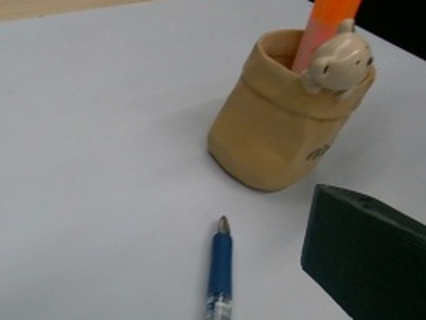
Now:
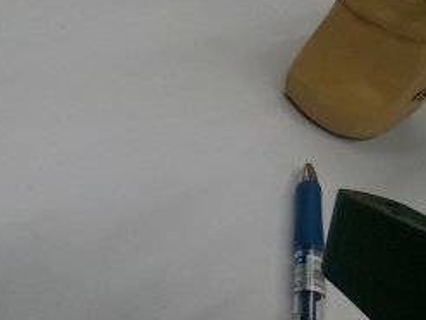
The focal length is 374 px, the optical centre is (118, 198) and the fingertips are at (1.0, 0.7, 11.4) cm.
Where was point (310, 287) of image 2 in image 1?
out of view
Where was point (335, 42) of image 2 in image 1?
[241, 111]
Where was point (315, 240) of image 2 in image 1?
[224, 287]
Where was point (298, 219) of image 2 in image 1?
[212, 267]
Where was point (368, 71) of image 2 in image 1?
[268, 136]
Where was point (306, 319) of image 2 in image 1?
out of view
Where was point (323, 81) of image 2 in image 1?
[235, 143]
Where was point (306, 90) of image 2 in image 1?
[223, 149]
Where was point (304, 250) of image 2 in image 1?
[215, 297]
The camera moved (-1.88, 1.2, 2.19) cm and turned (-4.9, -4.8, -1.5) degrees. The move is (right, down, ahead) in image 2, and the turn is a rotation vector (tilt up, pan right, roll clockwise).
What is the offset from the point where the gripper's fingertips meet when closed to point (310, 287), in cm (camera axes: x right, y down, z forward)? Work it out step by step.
In image 1: out of view, so can't triangulate
Depth by eye ≈ 14.7 cm
Right of the camera = (x - centre x) * depth / focal length = (310 - 118) * 14.7 / 374 = 7.5 cm
Down from the camera = (y - centre y) * depth / focal length = (287 - 198) * 14.7 / 374 = 3.5 cm
From the fingertips = (right, down, depth) - fingertips = (7.5, 3.5, 14.7) - (1.0, 0.7, 11.4) = (6.5, 2.8, 3.3) cm
If I closed now, would that point be between the fingertips? no
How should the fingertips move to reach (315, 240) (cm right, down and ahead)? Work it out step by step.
In image 1: (224, 287)
Lens distortion: small
Corrected for the turn = (224, 287) rotated by (4.9, 4.8, 1.5) degrees = (255, 259)
Shift in x = 255 - 315 = -60 px
Pixels from centre = 255 - 118 = 137 px
Depth = (focal length * move right - pixels from centre * move ahead) / shift = (374 * (-1.88) - 137 * 2.19) / (-60) = (-703.12 - 300.03) / (-60) = -1003.15 / (-60) = 16.7 cm
Right of the camera = (x - centre x) * depth / focal length = (315 - 118) * 16.7 / 374 = 8.8 cm
Down from the camera = (y - centre y) * depth / focal length = (240 - 198) * 16.7 / 374 = 1.9 cm
From the fingertips = (right, down, depth) - fingertips = (8.8, 1.9, 16.7) - (1.0, 0.7, 11.4) = (7.8, 1.2, 5.3) cm
If I closed now, would that point be between the fingertips? no
